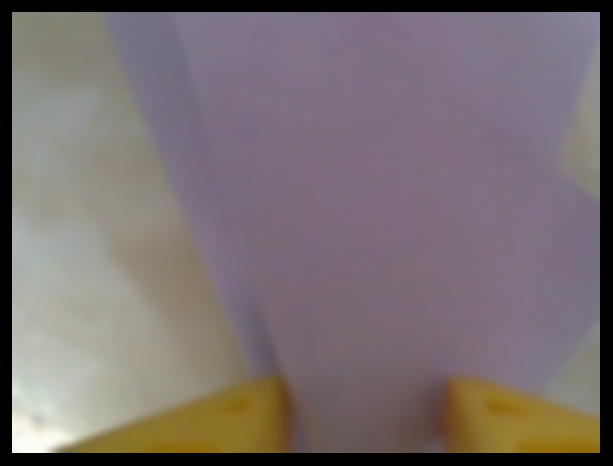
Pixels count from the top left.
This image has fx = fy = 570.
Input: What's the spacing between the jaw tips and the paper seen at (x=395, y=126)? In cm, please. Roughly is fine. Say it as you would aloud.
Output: Six centimetres.
